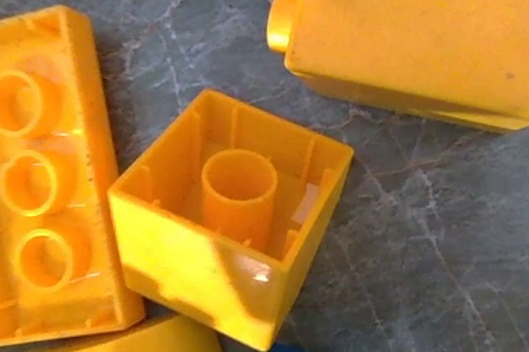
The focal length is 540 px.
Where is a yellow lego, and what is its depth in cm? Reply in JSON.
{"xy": [225, 207], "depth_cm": 9.0}
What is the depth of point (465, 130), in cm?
10.6
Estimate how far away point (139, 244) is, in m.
0.093
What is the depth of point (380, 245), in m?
0.111
